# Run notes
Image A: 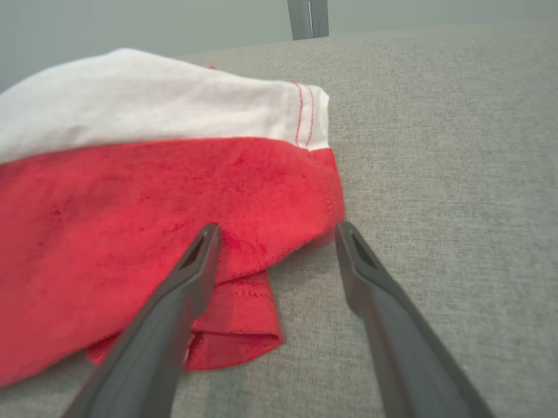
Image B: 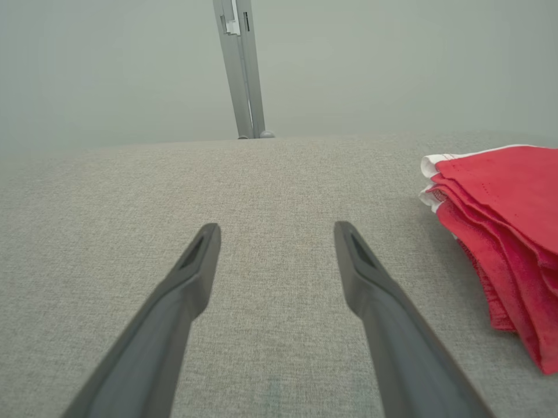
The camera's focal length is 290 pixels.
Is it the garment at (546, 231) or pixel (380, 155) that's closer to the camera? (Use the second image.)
garment at (546, 231)
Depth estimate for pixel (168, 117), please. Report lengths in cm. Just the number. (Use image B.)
67.7
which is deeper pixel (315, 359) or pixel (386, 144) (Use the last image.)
pixel (386, 144)
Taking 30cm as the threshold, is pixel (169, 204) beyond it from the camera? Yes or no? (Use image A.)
No.
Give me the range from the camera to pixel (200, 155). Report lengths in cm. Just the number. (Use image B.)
37.4
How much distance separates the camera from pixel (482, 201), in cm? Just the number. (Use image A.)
12.3
